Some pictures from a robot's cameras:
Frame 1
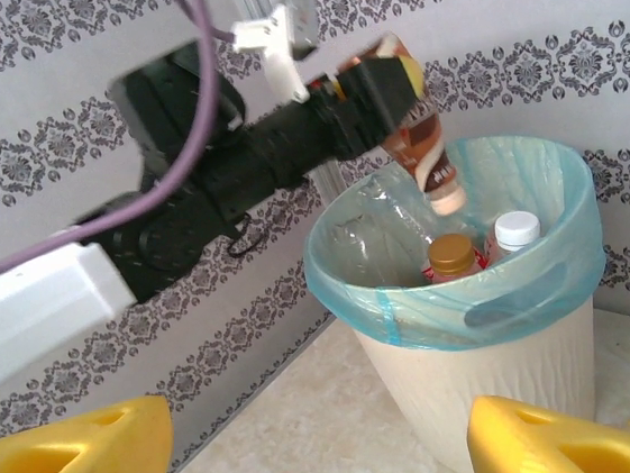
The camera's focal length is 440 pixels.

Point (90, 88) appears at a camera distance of fifty-nine centimetres.
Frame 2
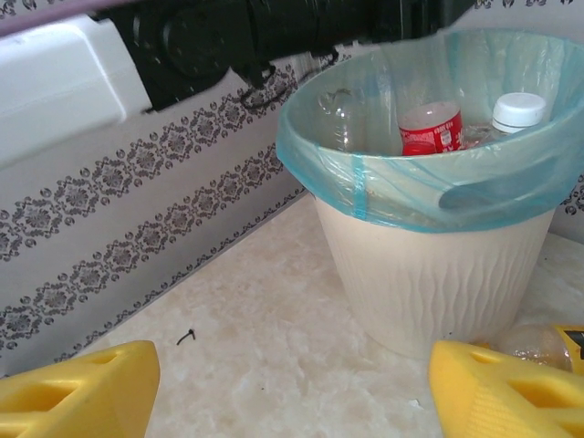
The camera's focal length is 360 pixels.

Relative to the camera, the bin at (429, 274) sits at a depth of thirty-one centimetres.
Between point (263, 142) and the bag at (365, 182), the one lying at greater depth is point (263, 142).
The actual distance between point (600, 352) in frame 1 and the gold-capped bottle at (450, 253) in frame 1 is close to thirty-two centimetres.
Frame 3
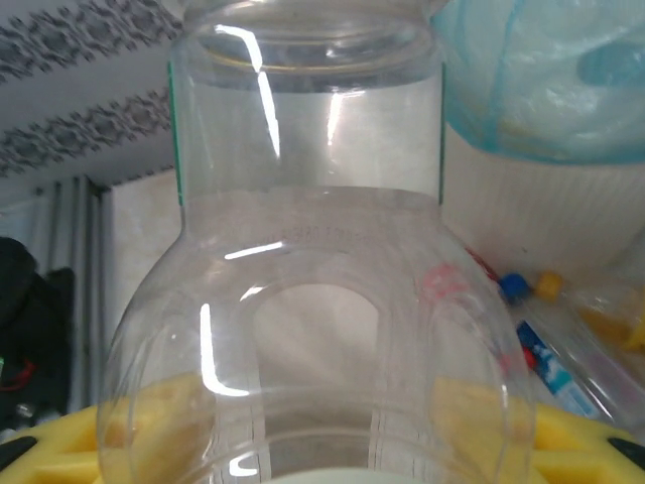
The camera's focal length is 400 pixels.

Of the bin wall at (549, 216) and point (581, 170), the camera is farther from the bin wall at (549, 216).
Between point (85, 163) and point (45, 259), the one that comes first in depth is point (45, 259).
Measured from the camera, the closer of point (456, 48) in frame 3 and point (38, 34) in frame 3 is point (456, 48) in frame 3.
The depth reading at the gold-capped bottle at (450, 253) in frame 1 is thirty-nine centimetres.
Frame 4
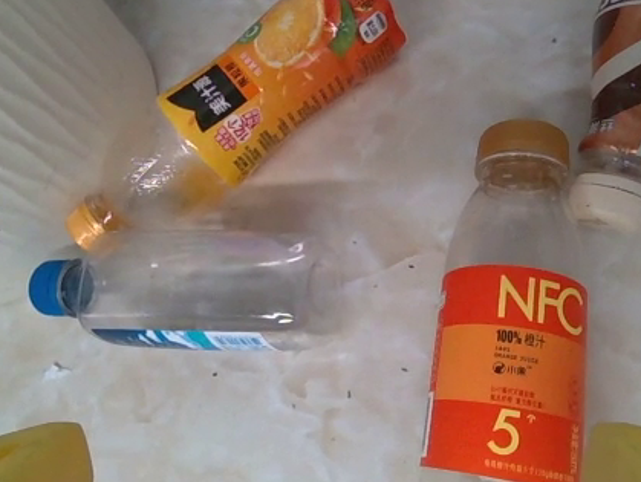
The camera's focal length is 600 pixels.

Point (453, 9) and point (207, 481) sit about twenty-eight centimetres from each other.
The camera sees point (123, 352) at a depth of thirty-four centimetres.
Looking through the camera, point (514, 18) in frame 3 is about twenty-four centimetres away.
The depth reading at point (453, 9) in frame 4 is thirty-four centimetres.
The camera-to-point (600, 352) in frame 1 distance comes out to fifty-five centimetres.
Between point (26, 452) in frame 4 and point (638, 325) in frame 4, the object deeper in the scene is point (638, 325) in frame 4.
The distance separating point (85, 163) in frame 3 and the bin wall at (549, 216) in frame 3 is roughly sixty-eight centimetres.
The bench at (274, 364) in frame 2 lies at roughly forty-eight centimetres from the camera.
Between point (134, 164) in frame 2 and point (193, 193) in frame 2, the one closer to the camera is point (134, 164) in frame 2.
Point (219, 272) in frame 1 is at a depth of seventy-four centimetres.
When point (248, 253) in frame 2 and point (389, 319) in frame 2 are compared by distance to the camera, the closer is point (389, 319) in frame 2.
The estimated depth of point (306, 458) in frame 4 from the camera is twenty-eight centimetres.
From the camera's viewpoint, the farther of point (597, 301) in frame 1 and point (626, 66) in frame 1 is point (597, 301) in frame 1.
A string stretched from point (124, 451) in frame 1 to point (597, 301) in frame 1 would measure sixty-nine centimetres.
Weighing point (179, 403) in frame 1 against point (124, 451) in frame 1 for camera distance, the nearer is point (124, 451) in frame 1.
